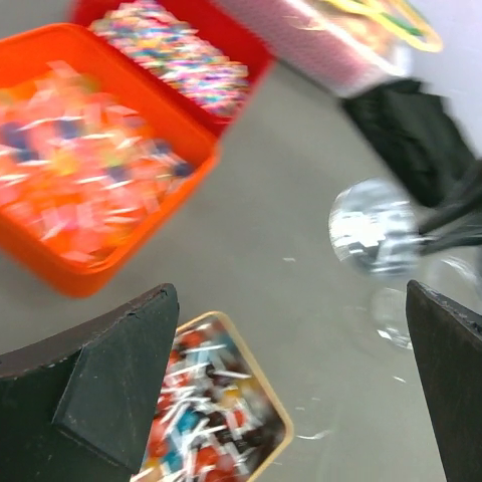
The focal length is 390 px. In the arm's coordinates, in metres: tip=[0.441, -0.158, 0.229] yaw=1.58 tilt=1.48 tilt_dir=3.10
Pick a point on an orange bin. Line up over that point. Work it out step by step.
Orange bin: at (17, 59)
Where the gripper would land: (162, 398)
Gap right in the picture ≈ -0.184 m
Gap up in the picture ≈ 0.249 m
Picture right, in the arm's axes = (cos(yaw), sin(yaw)) = (cos(1.58), sin(1.58)) = (-0.009, 1.000)
Picture up, in the arm's axes = (-sin(yaw), cos(yaw)) = (-1.000, -0.009)
Move = gap right × picture right + gap up × picture up = -0.184 × (-0.009, 1.000) + 0.249 × (-1.000, -0.009) = (-0.247, -0.186) m
Goal = tip + move = (0.441, -0.158) + (-0.247, -0.186) = (0.194, -0.344) m
Length of the move = √((-0.247)² + (-0.186)²) = 0.309 m
Lined up before the move (within 0.02 m)? 0.309 ≥ 0.02, so no
